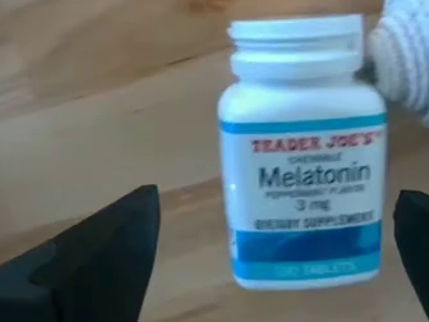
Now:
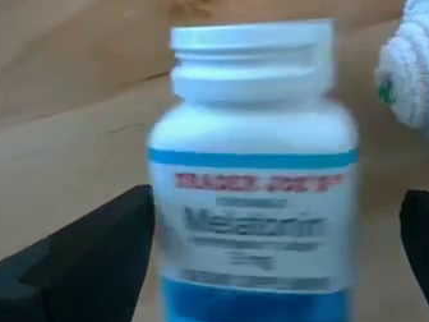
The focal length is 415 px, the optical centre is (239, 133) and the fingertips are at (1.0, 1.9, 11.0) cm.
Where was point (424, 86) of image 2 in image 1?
[399, 67]
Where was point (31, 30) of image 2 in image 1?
[68, 23]
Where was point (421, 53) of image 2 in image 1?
[398, 40]
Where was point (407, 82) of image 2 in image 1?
[387, 64]
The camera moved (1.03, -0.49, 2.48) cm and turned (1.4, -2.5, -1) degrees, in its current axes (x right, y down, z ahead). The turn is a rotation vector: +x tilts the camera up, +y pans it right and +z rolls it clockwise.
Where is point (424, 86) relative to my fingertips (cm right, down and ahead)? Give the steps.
Match in image 1: (399, 67)
Lens distortion: small
Corrected for the turn = (399, 67) rotated by (-1.4, 2.5, 1) degrees = (421, 79)
Parallax in y = 79 - 86 = -7 px, too small to triangulate
Estimated depth: about 9.0 cm
Right of the camera = (x - centre x) * depth / focal length = (424 - 239) * 9.0 / 415 = 4.0 cm
Down from the camera = (y - centre y) * depth / focal length = (86 - 133) * 9.0 / 415 = -1.0 cm
Offset = (right, down, depth) - fingertips = (4.0, -1.0, 9.0) - (1.0, 1.9, 11.0) = (3.0, -2.9, -2.0) cm
Between the fingers? no
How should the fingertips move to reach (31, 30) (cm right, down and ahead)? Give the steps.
Match in image 1: (68, 23)
Lens distortion: small
Corrected for the turn = (68, 23) rotated by (-1.4, 2.5, 1) degrees = (92, 33)
Parallax in x = 92 - 31 = 61 px
Pixels from centre = 92 - 239 = -147 px
Depth = (focal length * move right - pixels from centre * move ahead) / parallax = (415 * 1.03 - (-147) * 2.48) / 61 = (427.45 - (-364.56)) / 61 = 792.01 / 61 = 13.0 cm
Right of the camera = (x - centre x) * depth / focal length = (31 - 239) * 13.0 / 415 = -6.5 cm
Down from the camera = (y - centre y) * depth / focal length = (30 - 133) * 13.0 / 415 = -3.2 cm
Offset = (right, down, depth) - fingertips = (-6.5, -3.2, 13.0) - (1.0, 1.9, 11.0) = (-7.5, -5.1, 2.0) cm
Between the fingers? no
